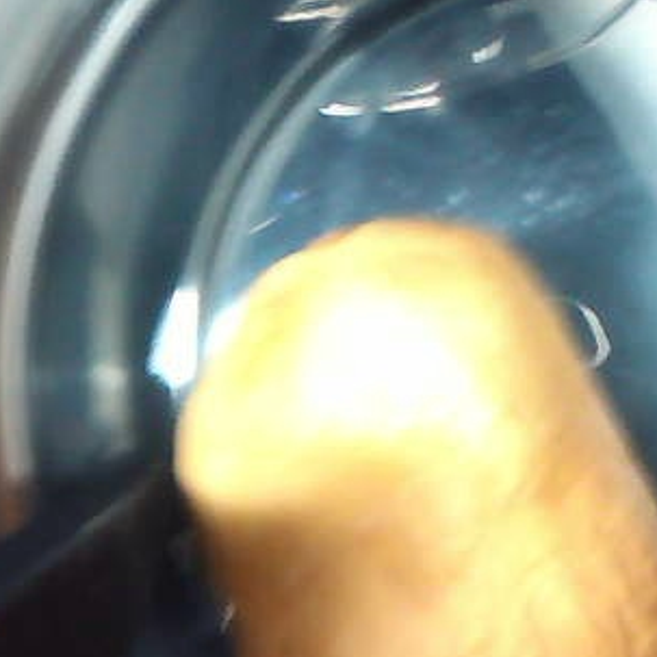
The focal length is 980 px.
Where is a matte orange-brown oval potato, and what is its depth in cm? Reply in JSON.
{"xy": [441, 549], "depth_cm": 9.9}
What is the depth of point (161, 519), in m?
0.122
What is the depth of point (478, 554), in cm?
9.9
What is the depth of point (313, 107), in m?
0.170
